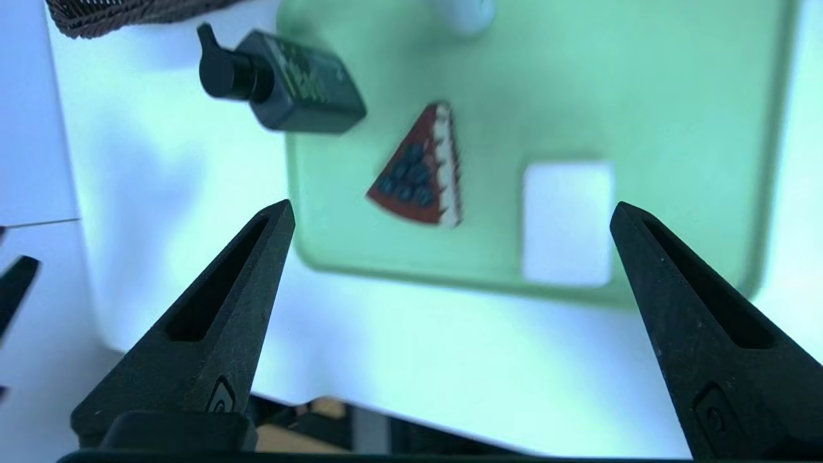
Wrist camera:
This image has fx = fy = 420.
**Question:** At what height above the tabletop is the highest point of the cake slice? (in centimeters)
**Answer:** 4.9 centimetres.

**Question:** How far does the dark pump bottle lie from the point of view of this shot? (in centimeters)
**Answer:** 28.3 centimetres.

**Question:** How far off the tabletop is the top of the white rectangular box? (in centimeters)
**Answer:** 2.8 centimetres.

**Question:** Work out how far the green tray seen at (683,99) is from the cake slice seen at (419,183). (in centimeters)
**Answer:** 18.2 centimetres.

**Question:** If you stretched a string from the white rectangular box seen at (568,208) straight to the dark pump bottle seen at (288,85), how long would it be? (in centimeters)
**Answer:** 20.8 centimetres.

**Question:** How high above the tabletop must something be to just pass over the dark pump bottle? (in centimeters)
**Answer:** 13.8 centimetres.

